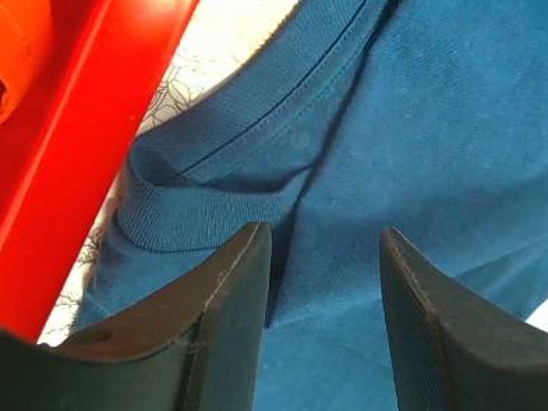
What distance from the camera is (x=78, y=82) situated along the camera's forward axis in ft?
0.281

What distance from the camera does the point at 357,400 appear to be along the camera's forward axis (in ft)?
0.852

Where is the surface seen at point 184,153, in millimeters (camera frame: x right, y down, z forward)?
(-28, -17, 177)

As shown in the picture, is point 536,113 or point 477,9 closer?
point 477,9

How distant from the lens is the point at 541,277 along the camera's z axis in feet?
0.878

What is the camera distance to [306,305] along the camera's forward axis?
196 mm

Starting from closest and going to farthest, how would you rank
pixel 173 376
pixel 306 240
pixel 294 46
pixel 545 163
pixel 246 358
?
1. pixel 173 376
2. pixel 246 358
3. pixel 294 46
4. pixel 306 240
5. pixel 545 163

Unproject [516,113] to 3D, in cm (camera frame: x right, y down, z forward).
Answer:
(9.8, -3.7, 21.0)

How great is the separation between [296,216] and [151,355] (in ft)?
0.455

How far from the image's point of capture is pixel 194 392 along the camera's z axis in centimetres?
7.5

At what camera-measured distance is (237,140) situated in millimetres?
181

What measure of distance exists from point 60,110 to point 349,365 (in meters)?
0.195

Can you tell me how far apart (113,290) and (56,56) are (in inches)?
4.48

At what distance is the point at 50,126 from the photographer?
0.288 feet

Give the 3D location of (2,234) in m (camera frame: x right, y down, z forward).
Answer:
(-0.044, 0.005, 0.093)

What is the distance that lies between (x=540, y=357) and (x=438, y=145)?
6.05 inches

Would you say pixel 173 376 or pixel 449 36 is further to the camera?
pixel 449 36

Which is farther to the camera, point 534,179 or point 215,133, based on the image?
point 534,179

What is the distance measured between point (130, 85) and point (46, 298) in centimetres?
4.1

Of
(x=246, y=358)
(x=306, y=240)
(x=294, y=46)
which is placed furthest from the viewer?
(x=306, y=240)

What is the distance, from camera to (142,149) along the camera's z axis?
0.566ft

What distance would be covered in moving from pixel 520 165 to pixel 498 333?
167mm

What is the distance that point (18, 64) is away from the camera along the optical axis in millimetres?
80
